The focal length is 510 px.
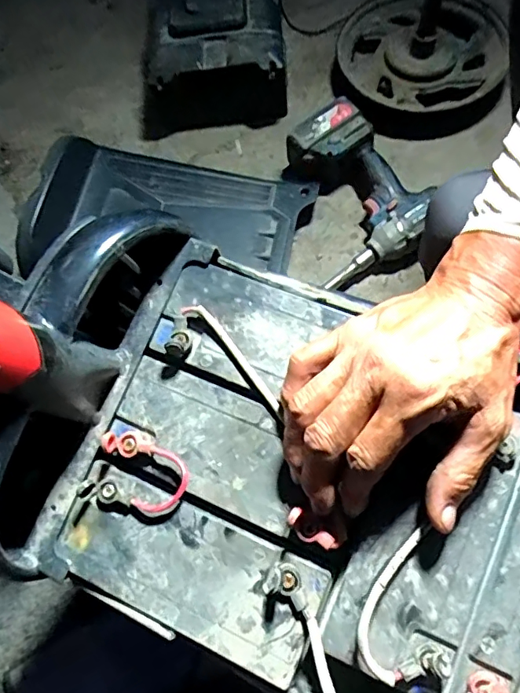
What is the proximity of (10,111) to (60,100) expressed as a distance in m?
0.12

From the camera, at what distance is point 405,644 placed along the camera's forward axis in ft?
0.97

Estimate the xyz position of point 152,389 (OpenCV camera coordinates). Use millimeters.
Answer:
(-74, 30, 354)

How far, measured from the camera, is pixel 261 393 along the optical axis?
33.9 centimetres

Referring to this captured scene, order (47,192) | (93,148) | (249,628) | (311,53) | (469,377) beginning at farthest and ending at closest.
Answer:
(311,53), (93,148), (47,192), (249,628), (469,377)

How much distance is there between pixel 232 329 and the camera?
0.35 m

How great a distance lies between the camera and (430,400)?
0.861 ft

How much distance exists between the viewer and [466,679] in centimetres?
28.7

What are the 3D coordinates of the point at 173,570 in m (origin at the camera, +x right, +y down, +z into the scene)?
(-0.055, 0.143, 0.327)

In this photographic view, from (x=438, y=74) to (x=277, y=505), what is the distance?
74.8cm

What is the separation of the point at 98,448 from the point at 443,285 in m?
0.25

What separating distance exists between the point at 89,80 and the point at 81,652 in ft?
2.91

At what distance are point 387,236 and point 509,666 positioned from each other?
516 millimetres

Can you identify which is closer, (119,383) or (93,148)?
(119,383)

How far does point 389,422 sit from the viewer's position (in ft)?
0.88

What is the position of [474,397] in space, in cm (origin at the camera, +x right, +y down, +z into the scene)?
(11.4, 2.7, 27.3)

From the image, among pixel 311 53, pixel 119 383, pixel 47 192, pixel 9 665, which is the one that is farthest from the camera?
pixel 311 53

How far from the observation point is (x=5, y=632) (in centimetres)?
59.0

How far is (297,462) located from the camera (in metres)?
0.31

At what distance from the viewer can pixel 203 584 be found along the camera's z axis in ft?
1.06

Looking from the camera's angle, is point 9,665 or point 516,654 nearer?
point 516,654

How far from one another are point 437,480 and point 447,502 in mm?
13
